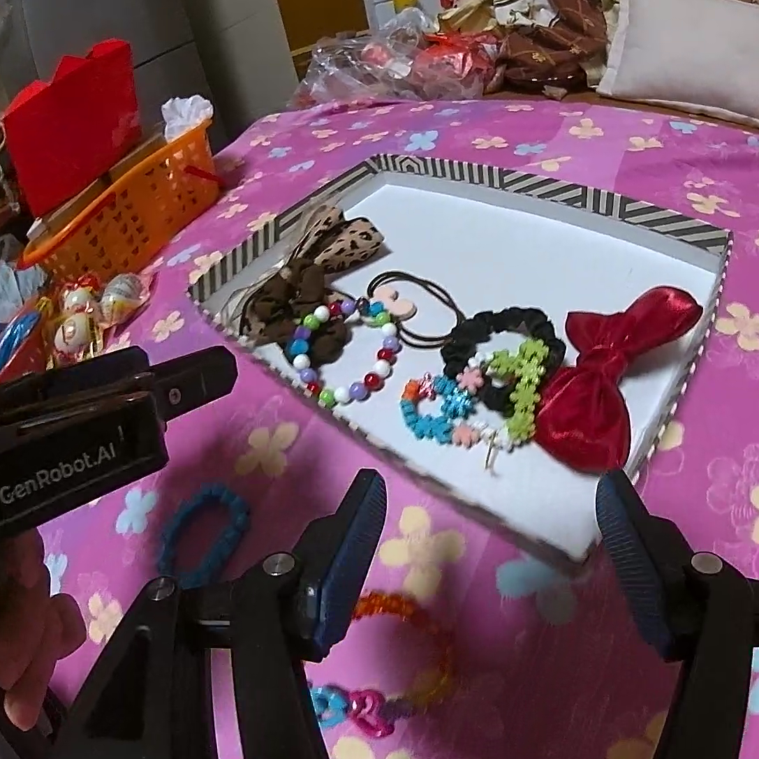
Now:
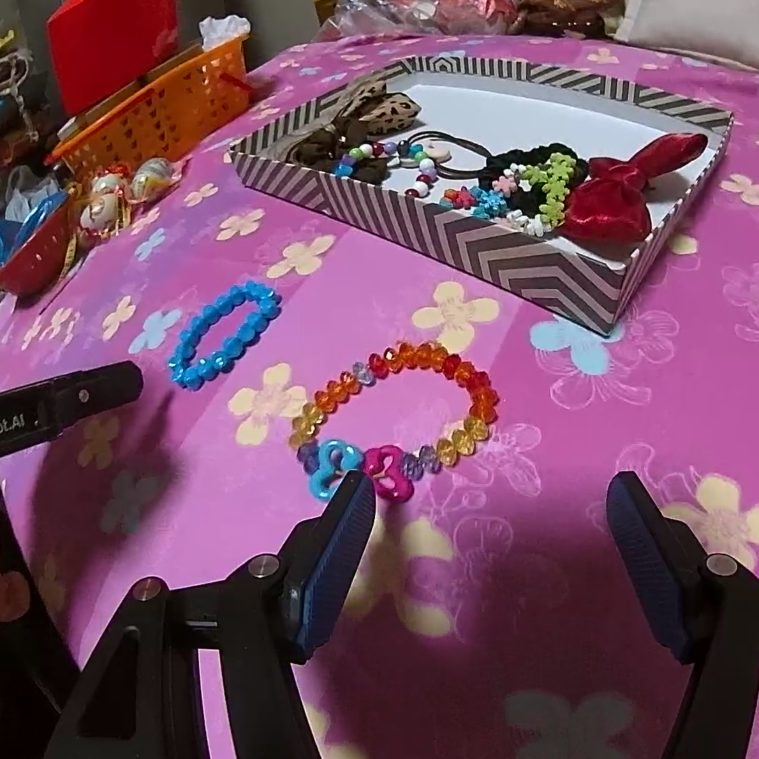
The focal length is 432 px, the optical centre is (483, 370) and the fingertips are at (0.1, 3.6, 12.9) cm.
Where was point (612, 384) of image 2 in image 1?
[576, 632]
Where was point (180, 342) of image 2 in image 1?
[162, 545]
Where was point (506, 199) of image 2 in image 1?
[472, 397]
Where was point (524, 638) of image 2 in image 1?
out of view
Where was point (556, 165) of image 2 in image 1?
[525, 362]
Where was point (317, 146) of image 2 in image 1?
[271, 305]
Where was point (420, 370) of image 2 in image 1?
[391, 615]
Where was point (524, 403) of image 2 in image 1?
[488, 654]
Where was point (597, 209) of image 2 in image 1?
[572, 422]
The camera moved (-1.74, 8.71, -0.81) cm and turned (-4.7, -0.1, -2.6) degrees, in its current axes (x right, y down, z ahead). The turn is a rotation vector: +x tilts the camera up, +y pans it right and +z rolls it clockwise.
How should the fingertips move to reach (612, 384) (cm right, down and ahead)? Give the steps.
In image 1: (576, 632)
Lens distortion: too large to triangulate
Estimated depth ≈ 16.1 cm
Right of the camera ≈ 5.0 cm
Down from the camera ≈ 0.5 cm
Offset = (right, down, depth) − fingertips = (5.0, 0.5, 16.1) − (0.1, 3.6, 12.9) = (4.9, -3.1, 3.2) cm
Between the fingers? no
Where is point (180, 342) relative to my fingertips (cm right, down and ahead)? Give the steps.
In image 1: (162, 545)
Lens distortion: too large to triangulate
Estimated depth ≈ 19.0 cm
Right of the camera ≈ -16.3 cm
Down from the camera ≈ -1.5 cm
Offset = (right, down, depth) − fingertips = (-16.3, -1.5, 19.0) − (0.1, 3.6, 12.9) = (-16.4, -5.1, 6.1) cm
Between the fingers? no
